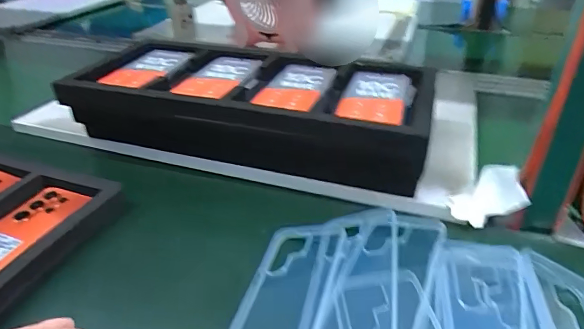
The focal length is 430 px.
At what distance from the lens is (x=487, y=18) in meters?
1.249

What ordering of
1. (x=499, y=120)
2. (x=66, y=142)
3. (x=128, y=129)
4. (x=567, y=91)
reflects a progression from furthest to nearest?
(x=499, y=120) > (x=66, y=142) > (x=128, y=129) > (x=567, y=91)

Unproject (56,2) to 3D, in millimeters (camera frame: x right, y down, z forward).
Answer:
(-817, -560, 1494)

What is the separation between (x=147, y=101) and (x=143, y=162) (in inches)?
4.69

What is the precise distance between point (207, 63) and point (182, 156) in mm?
153

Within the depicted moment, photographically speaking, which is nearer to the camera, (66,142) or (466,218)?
(466,218)

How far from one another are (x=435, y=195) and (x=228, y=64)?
359 millimetres

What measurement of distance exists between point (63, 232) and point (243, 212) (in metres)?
0.202

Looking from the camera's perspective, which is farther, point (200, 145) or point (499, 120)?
point (499, 120)

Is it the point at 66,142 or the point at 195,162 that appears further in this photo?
the point at 66,142

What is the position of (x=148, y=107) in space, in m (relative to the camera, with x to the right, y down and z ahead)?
(-0.179, -0.071, 0.538)

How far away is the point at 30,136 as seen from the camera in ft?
2.196

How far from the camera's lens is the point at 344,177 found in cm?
52.9

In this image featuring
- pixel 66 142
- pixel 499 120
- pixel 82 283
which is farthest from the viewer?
pixel 499 120

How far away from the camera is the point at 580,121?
0.412 m

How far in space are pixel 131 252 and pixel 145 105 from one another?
180 millimetres

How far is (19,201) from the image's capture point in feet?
1.713

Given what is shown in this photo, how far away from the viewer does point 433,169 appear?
1.830ft

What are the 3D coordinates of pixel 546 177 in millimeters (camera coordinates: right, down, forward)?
(264, 14, 448)

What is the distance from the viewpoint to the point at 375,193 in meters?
0.526

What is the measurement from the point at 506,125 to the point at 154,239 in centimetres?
63.1

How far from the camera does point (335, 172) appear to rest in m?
0.529

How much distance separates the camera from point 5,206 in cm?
51.4
